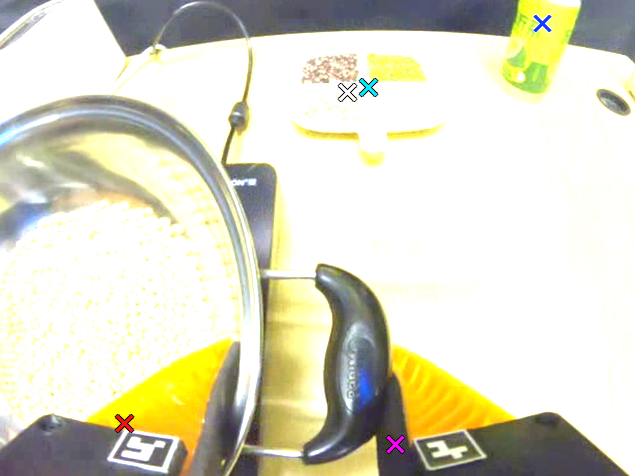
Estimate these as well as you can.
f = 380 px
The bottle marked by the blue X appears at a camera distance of 253 mm.
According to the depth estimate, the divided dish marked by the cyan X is 349 mm from the camera.
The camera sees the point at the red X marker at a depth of 80 mm.
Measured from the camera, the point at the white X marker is 355 mm away.
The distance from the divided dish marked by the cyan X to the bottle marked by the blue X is 206 mm.
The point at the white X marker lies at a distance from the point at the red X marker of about 369 mm.
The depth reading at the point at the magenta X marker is 82 mm.
